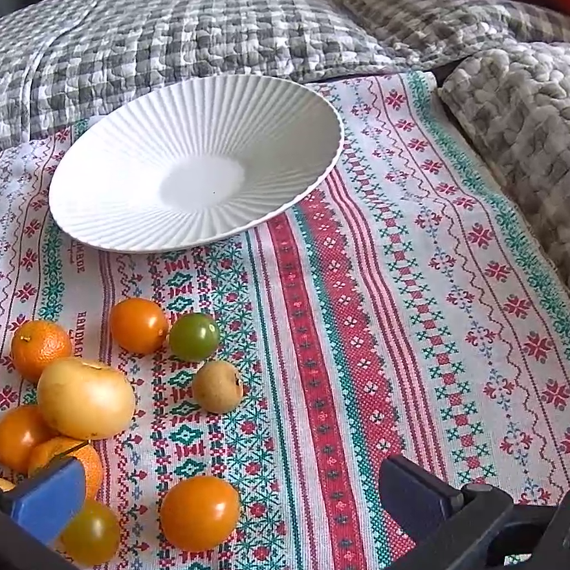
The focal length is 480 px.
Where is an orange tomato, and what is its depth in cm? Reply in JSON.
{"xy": [140, 325], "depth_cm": 26.0}
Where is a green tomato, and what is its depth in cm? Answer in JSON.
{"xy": [194, 339], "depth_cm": 25.2}
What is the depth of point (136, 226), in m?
0.30
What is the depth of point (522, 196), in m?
0.29
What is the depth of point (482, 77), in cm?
31.1
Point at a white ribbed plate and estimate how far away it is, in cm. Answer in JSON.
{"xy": [197, 162], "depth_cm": 35.7}
